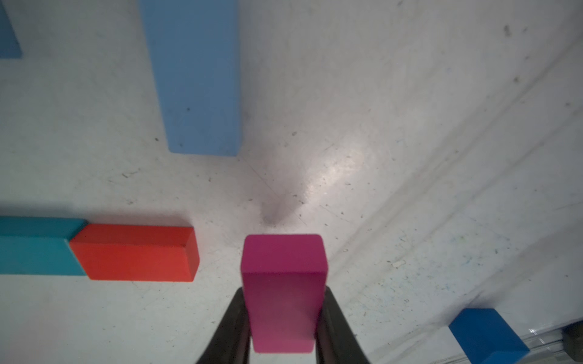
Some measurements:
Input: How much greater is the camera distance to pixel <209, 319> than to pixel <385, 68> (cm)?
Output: approximately 8.7 centimetres
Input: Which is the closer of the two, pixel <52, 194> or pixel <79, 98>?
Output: pixel <79, 98>
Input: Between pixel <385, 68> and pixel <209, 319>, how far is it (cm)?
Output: approximately 20.5 centimetres
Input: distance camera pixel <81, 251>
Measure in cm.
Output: approximately 11.0 centimetres
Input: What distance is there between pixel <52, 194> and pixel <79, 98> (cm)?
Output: approximately 5.9 centimetres
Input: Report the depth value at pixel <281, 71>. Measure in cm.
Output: approximately 8.5 centimetres
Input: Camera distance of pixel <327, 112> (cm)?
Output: approximately 9.3 centimetres
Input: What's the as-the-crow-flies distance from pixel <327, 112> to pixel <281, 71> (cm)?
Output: approximately 2.6 centimetres
